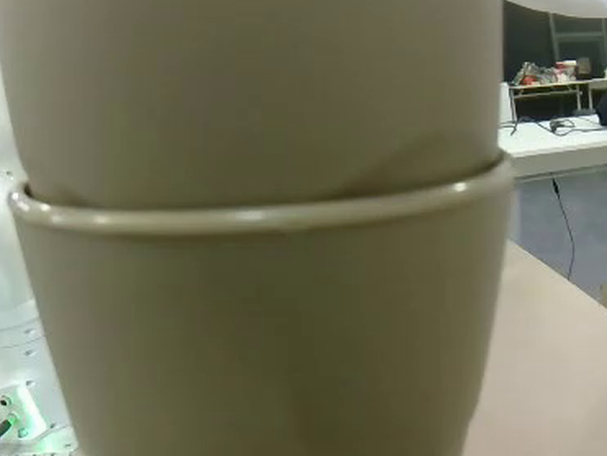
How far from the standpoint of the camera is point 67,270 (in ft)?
0.211

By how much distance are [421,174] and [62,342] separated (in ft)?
0.164

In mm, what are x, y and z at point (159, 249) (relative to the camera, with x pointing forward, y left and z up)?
(59, 15, -2)

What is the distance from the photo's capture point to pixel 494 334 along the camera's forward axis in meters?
0.632

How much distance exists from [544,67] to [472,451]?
5.987 meters

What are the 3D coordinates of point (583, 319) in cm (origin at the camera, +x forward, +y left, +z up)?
(62.5, -32.9, -10.2)

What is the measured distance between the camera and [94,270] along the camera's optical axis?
0.062 metres

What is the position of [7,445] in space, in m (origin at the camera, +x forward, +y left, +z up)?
(0.732, 0.426, -0.318)

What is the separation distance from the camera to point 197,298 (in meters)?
0.061

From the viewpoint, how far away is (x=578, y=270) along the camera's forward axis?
3065 mm

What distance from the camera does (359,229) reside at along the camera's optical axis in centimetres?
6.0

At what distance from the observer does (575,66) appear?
222.16 inches

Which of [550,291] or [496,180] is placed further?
[550,291]

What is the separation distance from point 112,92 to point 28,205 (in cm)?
2.0

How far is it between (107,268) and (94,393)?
20 mm

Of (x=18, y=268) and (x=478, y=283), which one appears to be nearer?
(x=478, y=283)

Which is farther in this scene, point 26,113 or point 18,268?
point 18,268

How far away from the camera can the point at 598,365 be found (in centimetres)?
53.0

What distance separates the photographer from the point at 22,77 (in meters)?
0.061

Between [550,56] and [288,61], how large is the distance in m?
6.371
